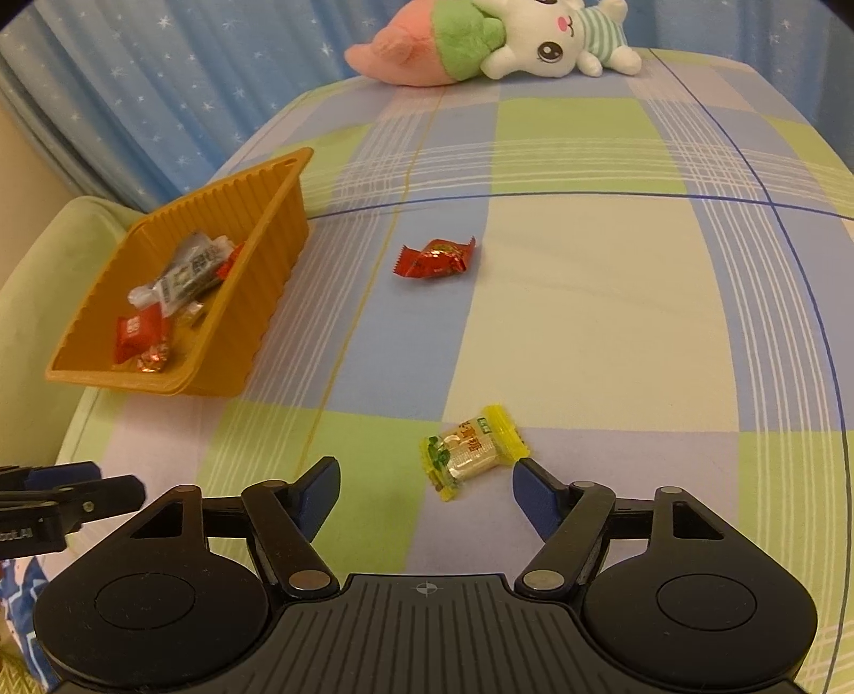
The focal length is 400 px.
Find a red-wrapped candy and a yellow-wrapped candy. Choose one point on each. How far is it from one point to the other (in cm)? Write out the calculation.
Red-wrapped candy: pixel (436, 258), depth: about 22.8 cm
Yellow-wrapped candy: pixel (473, 451), depth: about 17.1 cm
Difference across the image: about 10.2 cm
Depth difference = 22.8 - 17.1 = 5.7 cm
Total distance = sqrt(difference across the image^2 + depth difference^2) = sqrt(10.2^2 + 5.7^2) = 11.7 cm
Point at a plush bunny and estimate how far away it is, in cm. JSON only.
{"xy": [539, 39], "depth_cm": 31.3}
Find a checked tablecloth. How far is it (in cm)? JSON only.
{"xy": [587, 320], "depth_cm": 19.9}
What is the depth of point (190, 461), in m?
0.233
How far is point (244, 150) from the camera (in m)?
0.513
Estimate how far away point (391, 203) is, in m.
0.302
